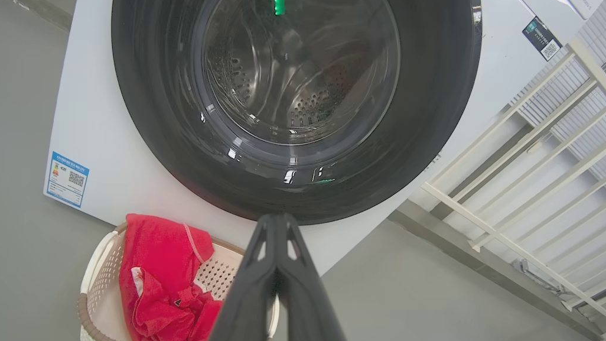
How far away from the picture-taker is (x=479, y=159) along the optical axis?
1.477m

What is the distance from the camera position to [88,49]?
393mm

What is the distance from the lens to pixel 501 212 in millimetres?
1554

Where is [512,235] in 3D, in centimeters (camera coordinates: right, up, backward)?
(113.1, -35.4, -160.4)

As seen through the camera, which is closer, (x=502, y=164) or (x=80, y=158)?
(x=80, y=158)

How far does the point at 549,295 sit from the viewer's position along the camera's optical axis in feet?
5.666

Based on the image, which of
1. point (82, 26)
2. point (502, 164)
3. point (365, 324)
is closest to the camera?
point (82, 26)

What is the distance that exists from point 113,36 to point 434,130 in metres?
0.458

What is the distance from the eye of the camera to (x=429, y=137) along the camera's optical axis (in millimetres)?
445

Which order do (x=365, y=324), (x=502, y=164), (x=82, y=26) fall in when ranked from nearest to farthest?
(x=82, y=26) < (x=365, y=324) < (x=502, y=164)

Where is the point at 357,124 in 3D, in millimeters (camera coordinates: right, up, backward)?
(87, 73, -482)

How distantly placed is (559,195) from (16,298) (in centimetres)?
203.7

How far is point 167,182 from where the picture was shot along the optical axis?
50.4 centimetres

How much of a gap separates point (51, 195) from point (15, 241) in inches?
4.58

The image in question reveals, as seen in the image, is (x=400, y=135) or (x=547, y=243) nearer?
(x=400, y=135)

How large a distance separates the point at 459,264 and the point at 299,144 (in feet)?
4.621

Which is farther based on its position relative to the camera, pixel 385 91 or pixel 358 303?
pixel 358 303

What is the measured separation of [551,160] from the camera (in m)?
1.428

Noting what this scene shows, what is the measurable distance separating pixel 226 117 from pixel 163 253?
26.2cm

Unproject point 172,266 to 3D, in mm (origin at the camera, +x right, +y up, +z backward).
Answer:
(-230, -169, -477)

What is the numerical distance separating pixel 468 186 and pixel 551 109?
46.5cm

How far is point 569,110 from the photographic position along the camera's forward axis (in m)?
1.325

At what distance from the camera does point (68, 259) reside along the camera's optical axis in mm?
442
